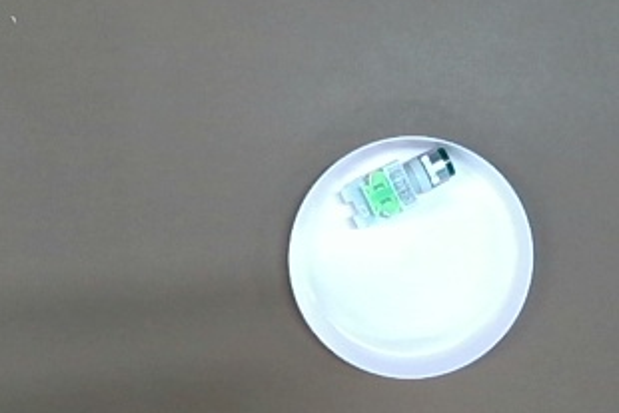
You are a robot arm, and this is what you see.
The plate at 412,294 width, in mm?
185

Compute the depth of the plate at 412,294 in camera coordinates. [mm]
599

